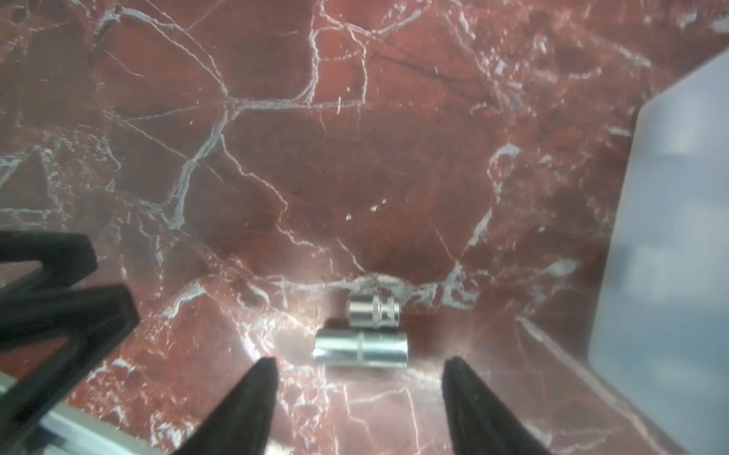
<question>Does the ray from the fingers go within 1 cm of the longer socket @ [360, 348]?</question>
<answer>No.</answer>
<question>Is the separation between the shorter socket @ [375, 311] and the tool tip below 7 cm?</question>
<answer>Yes.</answer>
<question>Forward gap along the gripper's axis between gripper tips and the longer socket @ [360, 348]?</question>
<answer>1.1 in.</answer>
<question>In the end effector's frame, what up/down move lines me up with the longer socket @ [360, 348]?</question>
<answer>0.9 in down.</answer>
